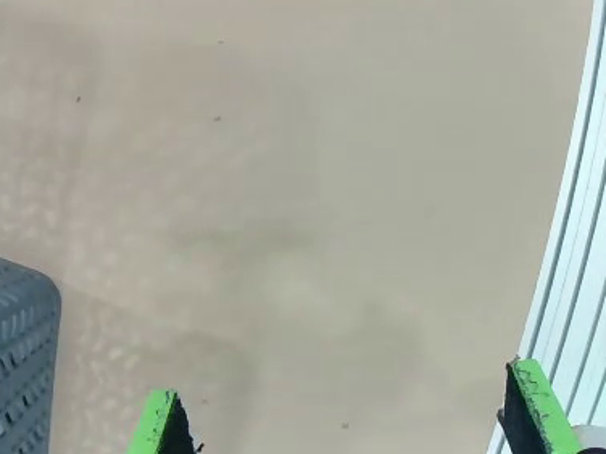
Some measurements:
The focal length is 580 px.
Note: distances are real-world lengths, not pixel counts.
Distance, pixel (424, 140) to pixel (174, 37)? Tell me briefly.
Answer: Around 154 mm.
Pixel (568, 210) vs pixel (91, 119), which is nearer the lens? Answer in a sentence.
Answer: It's pixel (91, 119).
how far away is pixel (174, 37) from the camera in this shot
Tell me briefly.
Answer: Roughly 313 mm from the viewpoint.
